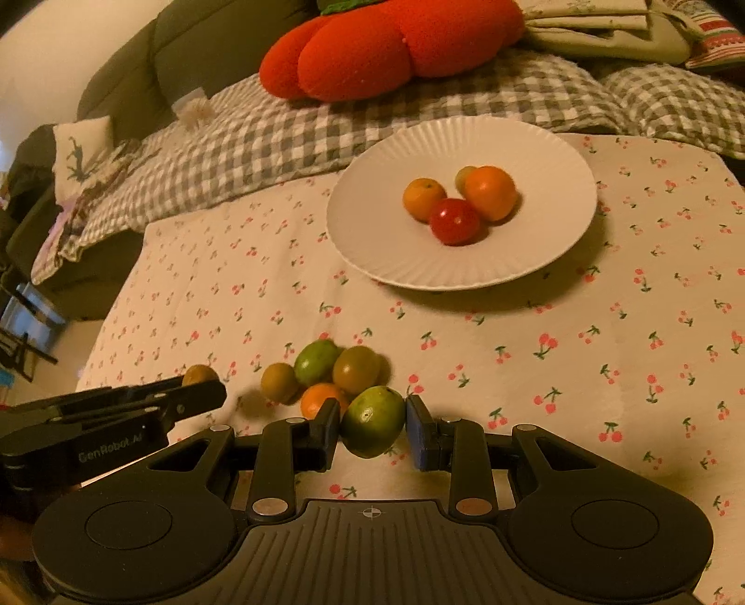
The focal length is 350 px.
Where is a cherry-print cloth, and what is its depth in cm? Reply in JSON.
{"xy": [617, 347], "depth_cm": 17.5}
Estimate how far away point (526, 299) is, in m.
0.214
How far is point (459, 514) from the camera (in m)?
0.056
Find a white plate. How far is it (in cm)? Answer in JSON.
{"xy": [373, 234], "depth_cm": 26.4}
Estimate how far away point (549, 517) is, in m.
0.050
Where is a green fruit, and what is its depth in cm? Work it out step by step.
Pixel: (373, 421)
Endpoints: (349, 407), (397, 437)
Size in pixels = sqrt((397 - 349)^2 + (437 - 407)^2) = 57 px
Real size ≈ 2.2 cm
Depth = focal length * real size / size in pixels = 350 * 2.2 / 57 = 13.5 cm
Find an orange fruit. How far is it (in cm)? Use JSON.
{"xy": [423, 194], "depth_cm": 25.7}
